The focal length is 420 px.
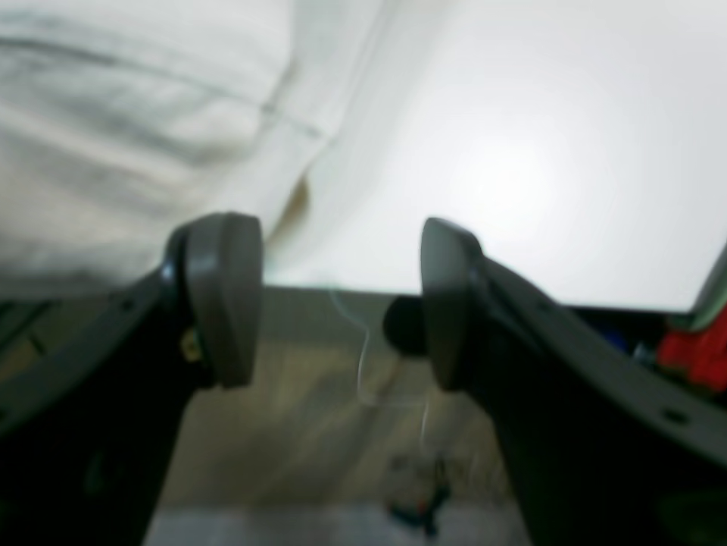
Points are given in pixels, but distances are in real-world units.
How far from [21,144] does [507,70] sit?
0.498 feet

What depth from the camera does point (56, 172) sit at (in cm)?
11.8

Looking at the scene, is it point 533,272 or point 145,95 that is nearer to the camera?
point 145,95

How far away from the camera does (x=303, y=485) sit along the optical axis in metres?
1.06

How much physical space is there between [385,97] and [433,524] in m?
1.19

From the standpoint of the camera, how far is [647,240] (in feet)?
0.61

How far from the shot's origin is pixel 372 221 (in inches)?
5.94

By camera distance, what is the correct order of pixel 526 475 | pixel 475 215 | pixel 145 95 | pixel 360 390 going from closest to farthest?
pixel 526 475 < pixel 145 95 < pixel 475 215 < pixel 360 390

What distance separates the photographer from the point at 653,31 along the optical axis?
0.484 ft

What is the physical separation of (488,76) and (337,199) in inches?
2.52

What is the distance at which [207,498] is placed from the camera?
1006mm

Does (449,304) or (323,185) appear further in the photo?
(323,185)

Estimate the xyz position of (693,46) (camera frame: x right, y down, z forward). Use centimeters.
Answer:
(11.8, -8.1, 15.4)

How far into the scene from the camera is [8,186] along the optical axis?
0.12 meters

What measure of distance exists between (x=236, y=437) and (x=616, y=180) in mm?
981

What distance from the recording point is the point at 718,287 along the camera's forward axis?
8.02 inches

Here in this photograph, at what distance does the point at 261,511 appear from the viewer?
1.05m

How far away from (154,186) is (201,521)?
3.735 ft

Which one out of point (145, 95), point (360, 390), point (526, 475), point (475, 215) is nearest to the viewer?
point (526, 475)

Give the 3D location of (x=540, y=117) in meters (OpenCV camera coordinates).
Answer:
(0.062, -0.055, 0.150)

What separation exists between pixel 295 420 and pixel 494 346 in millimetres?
977

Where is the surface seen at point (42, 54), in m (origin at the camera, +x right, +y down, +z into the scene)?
(-0.087, -0.059, 0.107)

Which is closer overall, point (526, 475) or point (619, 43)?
point (526, 475)
